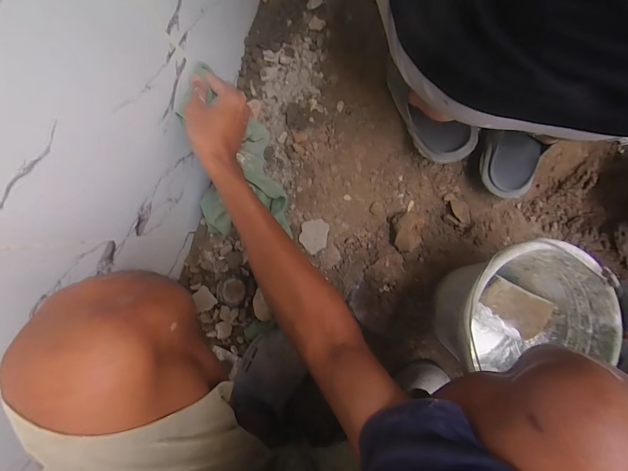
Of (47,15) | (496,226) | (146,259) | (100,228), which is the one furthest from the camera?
(496,226)

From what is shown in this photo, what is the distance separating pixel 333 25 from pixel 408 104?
0.22m

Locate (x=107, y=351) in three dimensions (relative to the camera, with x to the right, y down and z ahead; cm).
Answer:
(-12.7, 7.2, 19.0)

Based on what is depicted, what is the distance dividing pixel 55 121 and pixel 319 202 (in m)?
0.41

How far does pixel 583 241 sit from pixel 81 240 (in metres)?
0.80

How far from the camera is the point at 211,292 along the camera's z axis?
0.59m

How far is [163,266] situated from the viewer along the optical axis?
52.9 centimetres

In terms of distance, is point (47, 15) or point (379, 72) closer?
point (47, 15)

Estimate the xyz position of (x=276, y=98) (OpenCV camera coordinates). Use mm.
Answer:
(-71, -262, 589)

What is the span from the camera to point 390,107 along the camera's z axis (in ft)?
1.99

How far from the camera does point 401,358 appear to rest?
574mm

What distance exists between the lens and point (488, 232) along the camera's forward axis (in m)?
0.57

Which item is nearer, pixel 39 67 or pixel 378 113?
pixel 39 67

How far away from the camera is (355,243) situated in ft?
1.99

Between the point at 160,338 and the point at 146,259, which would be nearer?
the point at 160,338

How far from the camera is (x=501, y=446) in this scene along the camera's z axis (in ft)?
0.73

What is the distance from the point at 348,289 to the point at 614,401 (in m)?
0.41

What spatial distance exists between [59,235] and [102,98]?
141 millimetres

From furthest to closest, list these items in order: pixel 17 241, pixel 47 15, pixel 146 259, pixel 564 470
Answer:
pixel 146 259 > pixel 17 241 > pixel 47 15 > pixel 564 470

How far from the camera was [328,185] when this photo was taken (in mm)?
605

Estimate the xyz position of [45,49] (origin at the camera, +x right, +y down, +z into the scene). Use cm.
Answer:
(-21.0, -14.6, 24.2)

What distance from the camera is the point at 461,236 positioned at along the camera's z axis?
22.79 inches

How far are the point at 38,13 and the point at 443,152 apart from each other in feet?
1.70
